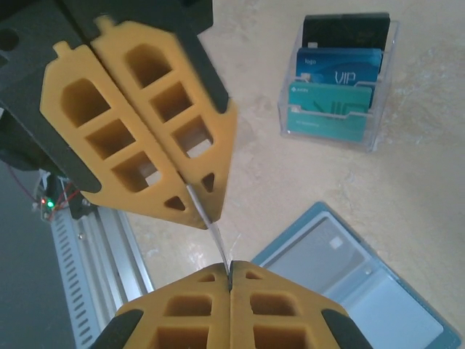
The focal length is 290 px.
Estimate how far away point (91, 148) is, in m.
0.08
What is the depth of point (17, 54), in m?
0.07
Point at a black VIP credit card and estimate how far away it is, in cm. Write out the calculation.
Position in the image: (352, 30)
Endpoints: (303, 27), (387, 31)
Apparent span = √((387 - 303)² + (31 - 27)²) = 84 px
Actual span ≈ 8.7 cm
Distance from the camera = focal length · actual span / apparent span = 290 · 8.7 / 84 = 30.0 cm
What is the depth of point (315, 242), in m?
0.29
